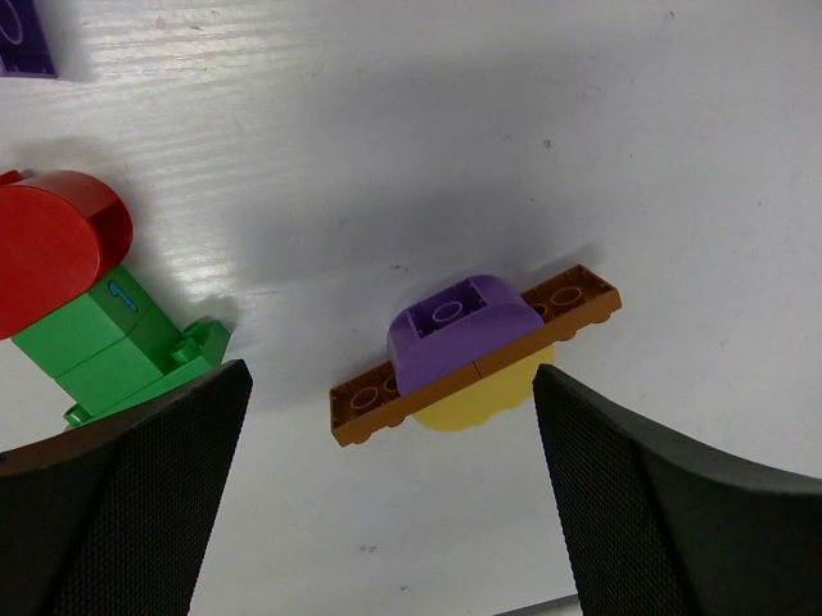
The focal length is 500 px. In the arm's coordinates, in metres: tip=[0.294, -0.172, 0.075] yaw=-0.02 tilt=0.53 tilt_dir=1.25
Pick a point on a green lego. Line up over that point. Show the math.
Green lego: pixel (104, 315)
Where the gripper would land: (368, 293)
Offset right in the picture ≈ -0.091 m
Offset up in the picture ≈ 0.007 m (measured parallel to the ground, though from here the point appears below the landing spot)
Picture right, in the arm's axes = (cos(yaw), sin(yaw)) = (cos(-0.02), sin(-0.02)) = (1.000, -0.020)
Picture up, in the arm's axes = (-sin(yaw), cos(yaw)) = (0.020, 1.000)
Move = offset right · picture right + offset up · picture up = -0.091 · (1.000, -0.020) + 0.007 · (0.020, 1.000) = (-0.091, 0.009) m
Target = tip + move = (0.294, -0.172) + (-0.091, 0.009) = (0.203, -0.163) m
Length of the move = √((-0.091)² + 0.009²) = 0.091 m
Lined up already (within 0.02 m)? 0.091 ≥ 0.02, so no
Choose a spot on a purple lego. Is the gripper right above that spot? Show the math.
Purple lego: pixel (441, 334)
Where the gripper would land: (368, 293)
Offset right in the picture ≈ 0.025 m
Offset up in the picture ≈ -0.007 m
Picture right, in the arm's axes = (cos(yaw), sin(yaw)) = (cos(-0.02), sin(-0.02)) = (1.000, -0.020)
Picture up, in the arm's axes = (-sin(yaw), cos(yaw)) = (0.020, 1.000)
Move = offset right · picture right + offset up · picture up = 0.025 · (1.000, -0.020) + (-0.007) · (0.020, 1.000) = (0.025, -0.007) m
Target = tip + move = (0.294, -0.172) + (0.025, -0.007) = (0.319, -0.179) m
Length of the move = √(0.025² + (-0.007)²) = 0.026 m
Lined up (within 0.02 m)? 0.026 ≥ 0.02, so no
